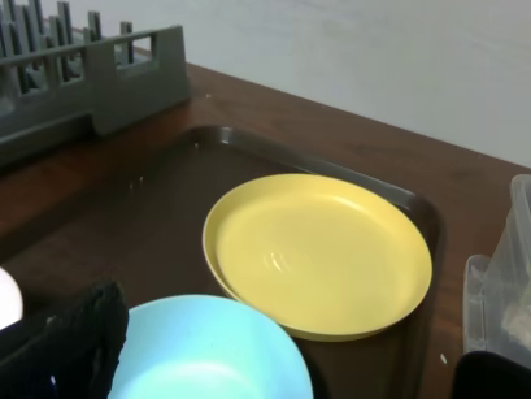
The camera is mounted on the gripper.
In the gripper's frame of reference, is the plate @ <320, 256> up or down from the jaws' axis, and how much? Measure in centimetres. Down 14.5 centimetres.
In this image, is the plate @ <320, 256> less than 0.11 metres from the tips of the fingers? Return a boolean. False
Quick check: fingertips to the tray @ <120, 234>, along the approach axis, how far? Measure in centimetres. 20.7 centimetres.
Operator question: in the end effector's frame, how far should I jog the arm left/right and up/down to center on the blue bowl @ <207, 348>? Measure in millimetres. Left 71 millimetres; down 128 millimetres.
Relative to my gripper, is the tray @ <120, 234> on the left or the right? Left.
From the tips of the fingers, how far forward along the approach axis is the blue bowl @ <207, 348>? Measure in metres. 0.104 metres.
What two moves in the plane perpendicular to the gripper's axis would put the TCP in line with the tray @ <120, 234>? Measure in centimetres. Left 16.7 centimetres; down 11.9 centimetres.
